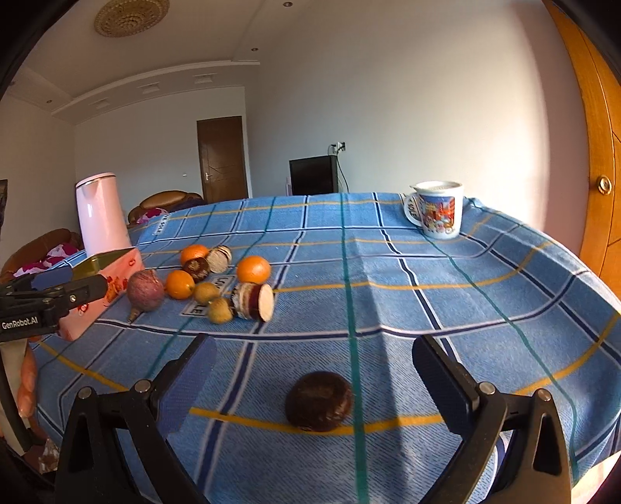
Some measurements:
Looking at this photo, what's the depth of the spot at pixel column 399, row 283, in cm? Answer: 25.4 cm
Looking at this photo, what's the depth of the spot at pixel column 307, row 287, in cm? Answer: 25.3 cm
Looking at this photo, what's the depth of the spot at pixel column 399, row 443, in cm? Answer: 9.3 cm
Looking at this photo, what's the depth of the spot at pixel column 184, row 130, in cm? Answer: 336.4 cm
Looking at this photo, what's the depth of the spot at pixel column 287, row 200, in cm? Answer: 53.4 cm
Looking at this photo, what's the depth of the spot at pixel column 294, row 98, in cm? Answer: 214.9 cm
